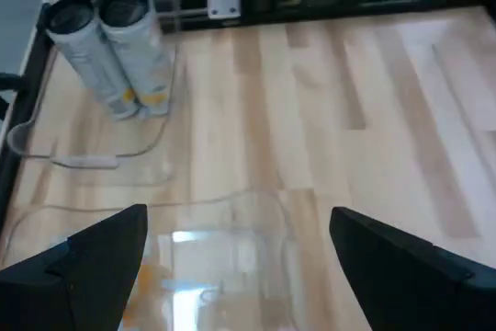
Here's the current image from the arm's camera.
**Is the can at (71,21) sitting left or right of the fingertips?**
left

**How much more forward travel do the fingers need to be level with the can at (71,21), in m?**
0.230 metres

